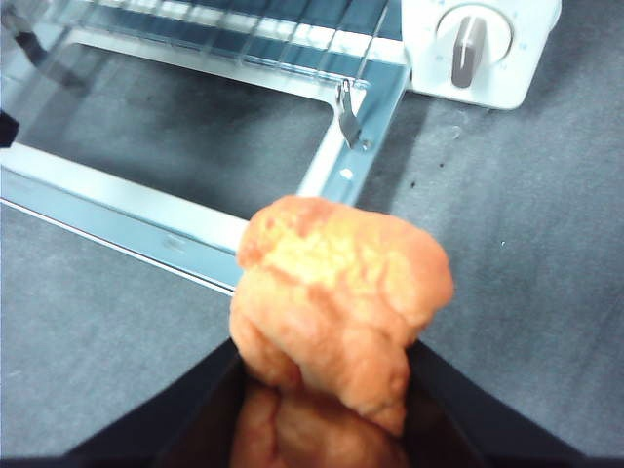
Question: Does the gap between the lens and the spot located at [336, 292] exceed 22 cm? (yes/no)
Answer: No

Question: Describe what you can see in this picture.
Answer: A lumpy orange-brown object is held close to the camera above a dark grey surface, with a light-framed opening, a wire rack and a white panel with a knob behind it.

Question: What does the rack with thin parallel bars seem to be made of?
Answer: It seems to be made of metal wire.

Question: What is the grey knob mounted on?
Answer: The white panel

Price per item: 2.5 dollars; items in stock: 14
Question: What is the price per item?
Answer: The price per item is 2.5 dollars.

